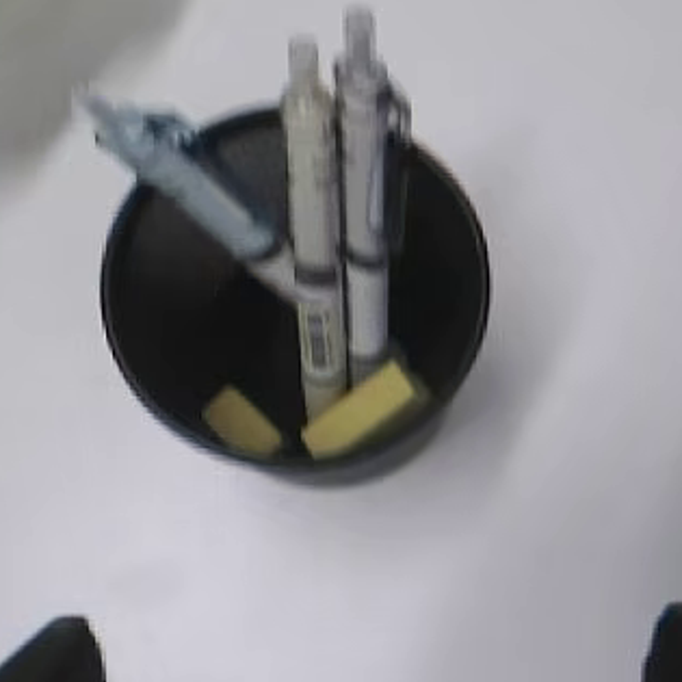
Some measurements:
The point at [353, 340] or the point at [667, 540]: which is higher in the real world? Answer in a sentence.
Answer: Of the point at [353, 340] and the point at [667, 540], the point at [353, 340] is higher.
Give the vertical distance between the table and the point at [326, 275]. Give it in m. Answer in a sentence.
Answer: Measured up from the table, the point at [326, 275] is at 0.086 meters.
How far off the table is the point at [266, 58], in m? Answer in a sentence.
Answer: Relative to the table, the height of the point at [266, 58] is 0.000 meters.
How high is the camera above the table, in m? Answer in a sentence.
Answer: The lens's height over the table is 0.309 meters.
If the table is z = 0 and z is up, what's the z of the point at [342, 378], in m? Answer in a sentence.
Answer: The point at [342, 378] is 0.057 meters above the table.
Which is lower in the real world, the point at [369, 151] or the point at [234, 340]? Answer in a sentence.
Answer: Of the point at [369, 151] and the point at [234, 340], the point at [234, 340] is lower.
